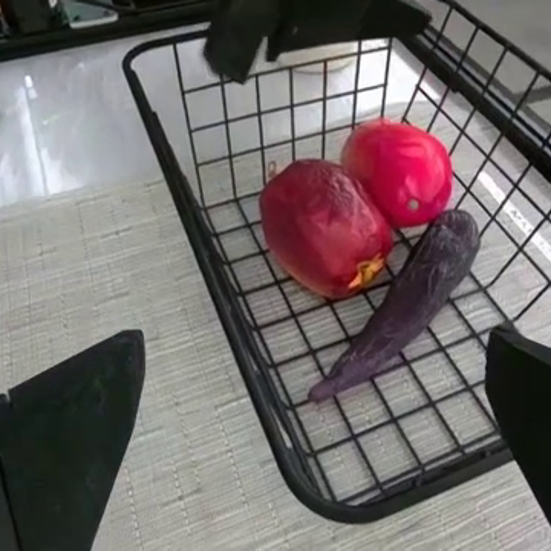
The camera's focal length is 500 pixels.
Moving the red fruit at column 398, row 169 which way, left or right, would make it more off-centre in the picture? Return JSON.
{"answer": "right"}
Taking image rows numbered from the bottom, is the row of the red fruit at column 398, row 169 minus the row of the dark eggplant at column 404, row 303 positive or negative? Return JSON.
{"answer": "positive"}
Using the usual image convention with the origin at the top-left corner, which has a greater row index: the dark eggplant at column 404, row 303 or the red fruit at column 398, row 169? Return JSON.
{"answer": "the dark eggplant"}
